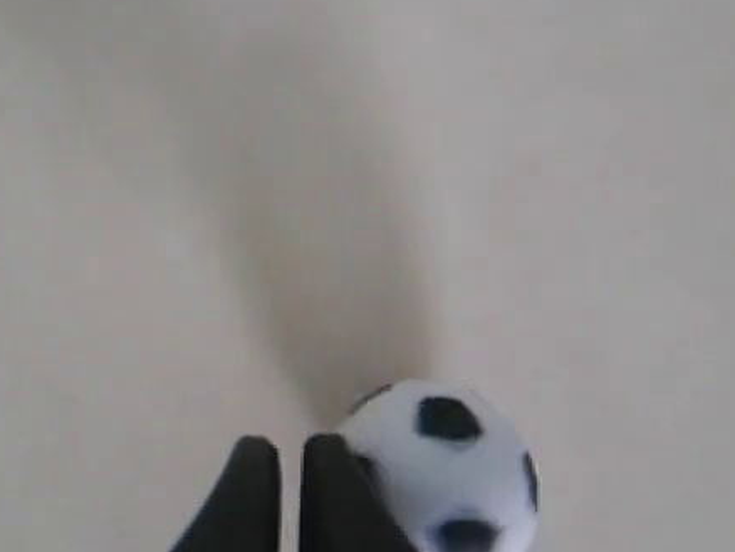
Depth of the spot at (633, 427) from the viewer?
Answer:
Approximately 16.4 centimeters.
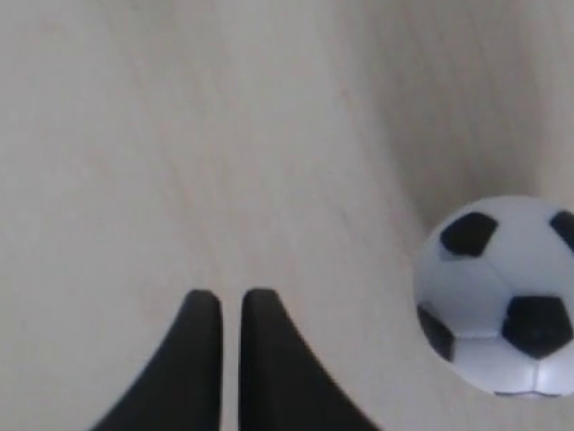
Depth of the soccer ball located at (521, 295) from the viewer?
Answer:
Approximately 10.8 centimeters.
